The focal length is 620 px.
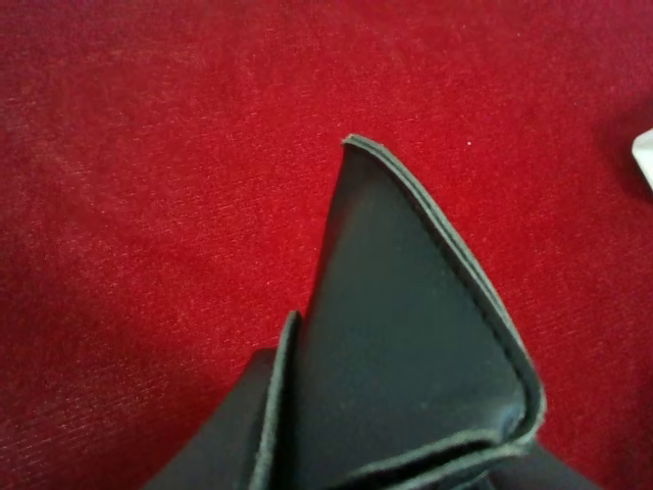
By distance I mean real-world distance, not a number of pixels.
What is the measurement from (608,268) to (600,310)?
2.4 centimetres

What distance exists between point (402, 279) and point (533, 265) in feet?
0.804

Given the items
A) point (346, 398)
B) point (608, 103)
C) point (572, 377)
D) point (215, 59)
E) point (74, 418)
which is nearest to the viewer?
point (346, 398)

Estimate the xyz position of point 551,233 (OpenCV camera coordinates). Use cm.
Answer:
(11.5, -0.7, 32.6)

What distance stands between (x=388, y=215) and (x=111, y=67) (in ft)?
0.661

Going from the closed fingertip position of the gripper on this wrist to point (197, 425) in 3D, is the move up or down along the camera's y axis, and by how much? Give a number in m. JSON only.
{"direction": "down", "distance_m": 0.040}

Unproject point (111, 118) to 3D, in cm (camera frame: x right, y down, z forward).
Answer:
(-8.8, -5.2, 25.4)

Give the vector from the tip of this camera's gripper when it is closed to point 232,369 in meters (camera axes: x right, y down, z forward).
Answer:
(-0.043, 0.021, 0.129)

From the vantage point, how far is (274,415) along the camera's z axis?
0.093m

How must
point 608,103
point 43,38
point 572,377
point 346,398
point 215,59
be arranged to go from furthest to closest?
point 608,103 > point 572,377 > point 215,59 > point 43,38 > point 346,398

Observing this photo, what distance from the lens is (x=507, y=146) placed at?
328mm

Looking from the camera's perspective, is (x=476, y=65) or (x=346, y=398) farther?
(x=476, y=65)

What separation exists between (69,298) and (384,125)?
161mm

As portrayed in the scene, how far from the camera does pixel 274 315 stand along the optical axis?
0.855 feet

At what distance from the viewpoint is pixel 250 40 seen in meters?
0.286

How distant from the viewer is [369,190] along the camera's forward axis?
0.340ft

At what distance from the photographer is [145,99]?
0.857 feet

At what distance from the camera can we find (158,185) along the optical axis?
255 mm

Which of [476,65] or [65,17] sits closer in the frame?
[65,17]

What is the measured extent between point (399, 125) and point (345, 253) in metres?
0.217

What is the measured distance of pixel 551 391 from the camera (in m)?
0.303

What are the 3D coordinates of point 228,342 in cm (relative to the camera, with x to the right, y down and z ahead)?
(-4.1, 3.9, 25.1)

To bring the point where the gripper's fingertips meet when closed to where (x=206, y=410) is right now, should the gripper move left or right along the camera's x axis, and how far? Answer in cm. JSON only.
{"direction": "left", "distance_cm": 5.1}

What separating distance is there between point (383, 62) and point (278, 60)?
2.17 inches

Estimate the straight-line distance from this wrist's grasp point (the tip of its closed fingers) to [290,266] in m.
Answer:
0.151

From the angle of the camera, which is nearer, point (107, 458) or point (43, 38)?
point (107, 458)

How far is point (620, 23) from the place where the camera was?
382mm
